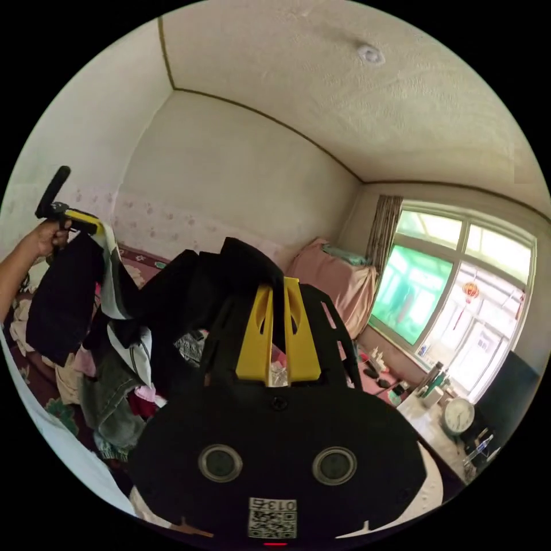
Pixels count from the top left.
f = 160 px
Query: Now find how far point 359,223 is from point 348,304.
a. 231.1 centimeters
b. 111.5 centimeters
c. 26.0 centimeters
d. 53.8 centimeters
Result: b. 111.5 centimeters
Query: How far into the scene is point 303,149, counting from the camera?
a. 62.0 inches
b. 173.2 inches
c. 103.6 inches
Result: a. 62.0 inches
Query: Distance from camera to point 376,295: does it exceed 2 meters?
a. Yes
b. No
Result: b. No
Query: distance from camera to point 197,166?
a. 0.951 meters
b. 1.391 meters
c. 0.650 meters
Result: b. 1.391 meters
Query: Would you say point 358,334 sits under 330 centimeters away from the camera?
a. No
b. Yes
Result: b. Yes
